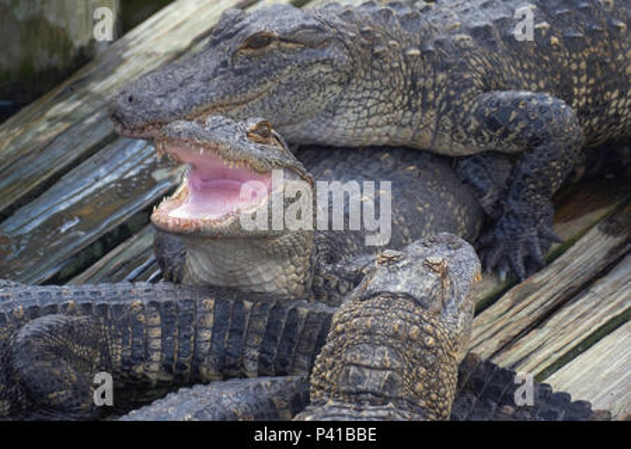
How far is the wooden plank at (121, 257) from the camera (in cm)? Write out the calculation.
Opposite edges: (69, 283), (151, 226)
Real span ≈ 40.1 cm
Apparent span = √((151 − 69)² + (283 − 226)²) = 100 px
Focal length ≈ 1040 px
Distance = focal length × real span ÷ apparent span = 1040 × 40.1 ÷ 100 = 417.0 cm
